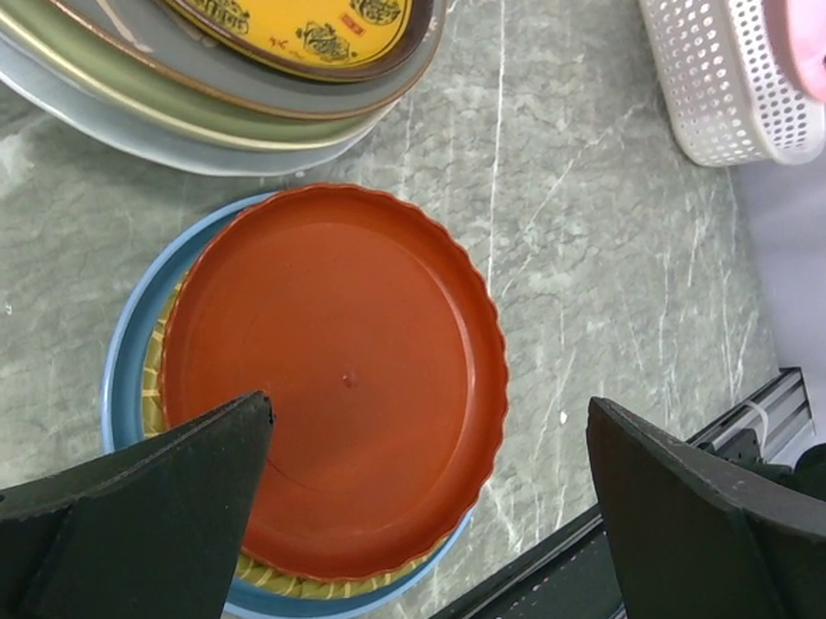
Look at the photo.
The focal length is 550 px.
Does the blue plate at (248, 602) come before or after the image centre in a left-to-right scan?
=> before
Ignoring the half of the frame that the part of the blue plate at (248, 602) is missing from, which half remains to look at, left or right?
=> left
